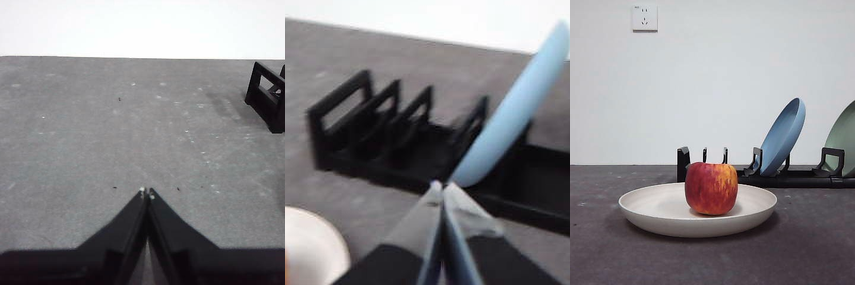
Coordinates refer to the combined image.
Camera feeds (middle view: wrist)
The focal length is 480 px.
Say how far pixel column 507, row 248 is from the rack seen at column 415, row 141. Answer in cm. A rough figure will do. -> 49 cm.
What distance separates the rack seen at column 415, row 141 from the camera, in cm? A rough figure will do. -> 59 cm.
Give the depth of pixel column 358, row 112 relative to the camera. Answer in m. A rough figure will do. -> 0.54 m.
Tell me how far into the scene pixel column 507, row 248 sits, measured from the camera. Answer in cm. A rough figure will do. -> 10 cm.
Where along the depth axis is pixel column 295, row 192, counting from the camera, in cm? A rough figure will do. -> 54 cm.
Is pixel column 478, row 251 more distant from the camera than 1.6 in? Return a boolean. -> True
